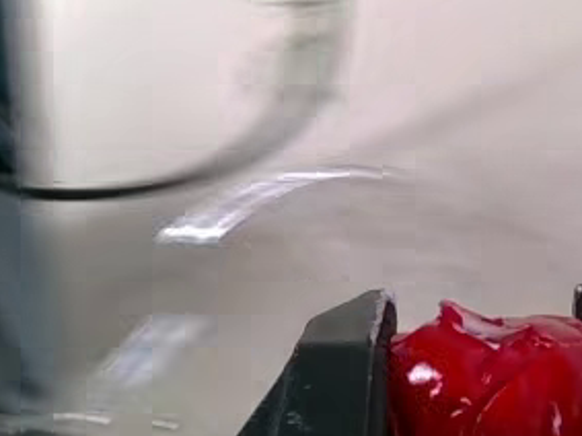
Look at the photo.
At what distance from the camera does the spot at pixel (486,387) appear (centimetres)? 7.0 cm.
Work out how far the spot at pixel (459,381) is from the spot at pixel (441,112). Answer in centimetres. 26.1 cm.
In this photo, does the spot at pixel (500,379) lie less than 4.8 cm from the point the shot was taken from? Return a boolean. False
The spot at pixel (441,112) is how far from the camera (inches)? 12.7 in.
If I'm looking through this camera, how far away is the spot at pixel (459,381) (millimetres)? 72 mm.
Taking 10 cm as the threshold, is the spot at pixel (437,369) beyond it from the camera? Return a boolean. False
